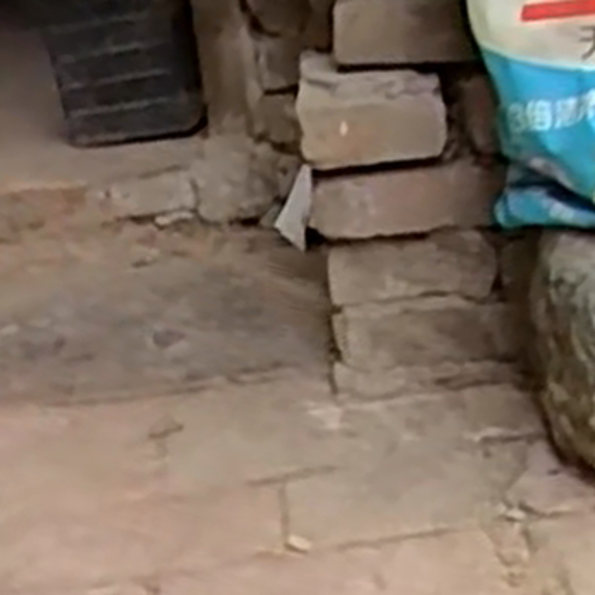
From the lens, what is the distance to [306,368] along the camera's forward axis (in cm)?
115.7

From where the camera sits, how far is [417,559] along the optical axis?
2.774 ft

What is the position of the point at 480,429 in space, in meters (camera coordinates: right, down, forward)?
(0.143, 0.103, 1.004)

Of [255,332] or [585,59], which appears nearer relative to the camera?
[585,59]

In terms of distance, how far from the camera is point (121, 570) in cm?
88.7

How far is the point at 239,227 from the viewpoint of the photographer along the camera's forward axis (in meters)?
1.48

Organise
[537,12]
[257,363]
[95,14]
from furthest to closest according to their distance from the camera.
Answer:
[95,14] → [257,363] → [537,12]

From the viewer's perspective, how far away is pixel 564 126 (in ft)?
2.76

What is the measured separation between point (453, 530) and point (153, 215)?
733mm

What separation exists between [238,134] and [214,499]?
0.63m

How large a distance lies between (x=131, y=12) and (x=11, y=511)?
2.420ft

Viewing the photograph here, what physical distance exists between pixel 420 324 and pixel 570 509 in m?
0.26

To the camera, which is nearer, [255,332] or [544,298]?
[544,298]

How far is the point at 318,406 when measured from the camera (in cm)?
109.3

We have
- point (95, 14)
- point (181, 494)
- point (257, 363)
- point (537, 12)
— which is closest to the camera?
point (537, 12)

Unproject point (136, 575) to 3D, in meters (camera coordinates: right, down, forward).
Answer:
(-0.110, 0.190, 0.877)

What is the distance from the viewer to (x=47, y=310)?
1.37 metres

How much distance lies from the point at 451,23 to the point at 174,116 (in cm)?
61.7

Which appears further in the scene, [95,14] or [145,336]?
[95,14]

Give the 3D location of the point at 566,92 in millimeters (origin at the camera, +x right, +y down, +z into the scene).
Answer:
(175, -133, 849)

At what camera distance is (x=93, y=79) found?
1.60 meters

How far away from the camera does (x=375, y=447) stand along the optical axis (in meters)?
0.99

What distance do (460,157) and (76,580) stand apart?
1.417 feet
